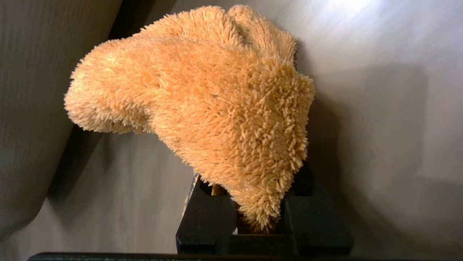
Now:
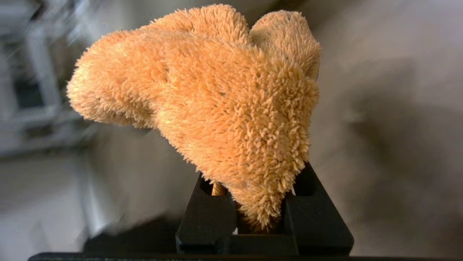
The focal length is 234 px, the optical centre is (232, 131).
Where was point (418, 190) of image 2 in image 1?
out of view
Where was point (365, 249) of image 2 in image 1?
out of view
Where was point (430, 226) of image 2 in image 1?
out of view
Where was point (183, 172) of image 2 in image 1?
out of view
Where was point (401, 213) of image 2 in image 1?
out of view
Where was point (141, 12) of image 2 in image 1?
out of view
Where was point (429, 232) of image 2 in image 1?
out of view
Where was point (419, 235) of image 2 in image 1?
out of view
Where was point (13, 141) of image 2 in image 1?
out of view
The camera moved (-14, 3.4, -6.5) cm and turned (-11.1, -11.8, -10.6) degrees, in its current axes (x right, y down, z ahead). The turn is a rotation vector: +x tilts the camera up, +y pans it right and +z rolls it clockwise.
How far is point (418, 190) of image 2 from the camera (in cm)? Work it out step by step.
Match in image 1: out of view, so can't triangulate
Depth ~ 17.8 cm
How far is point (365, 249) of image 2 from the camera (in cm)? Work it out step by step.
Match in image 1: out of view, so can't triangulate
Depth ~ 22.2 cm
